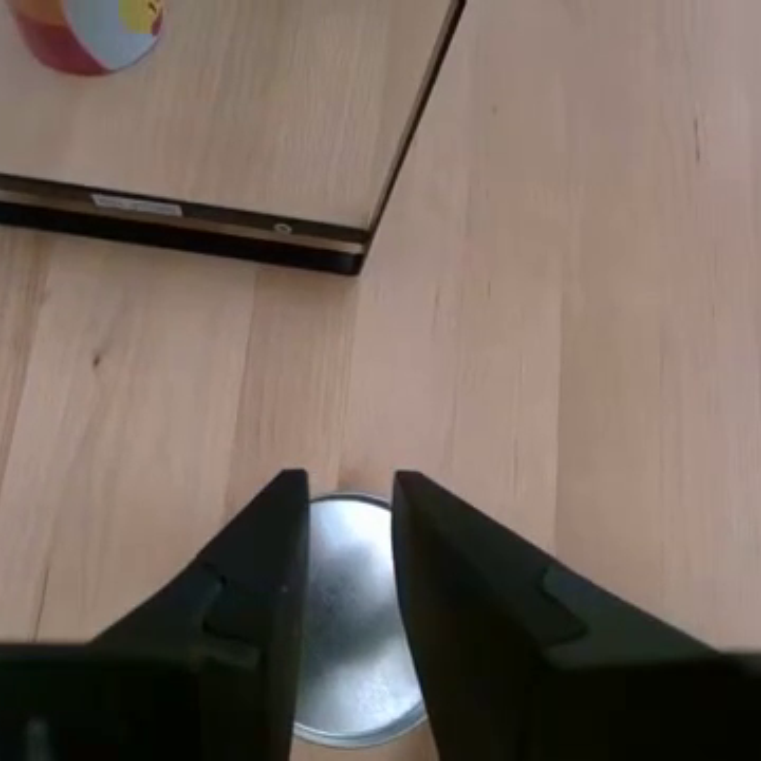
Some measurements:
Question: From the tips of the fingers, how far is it to the can at (87, 34)?
Answer: About 24.2 centimetres.

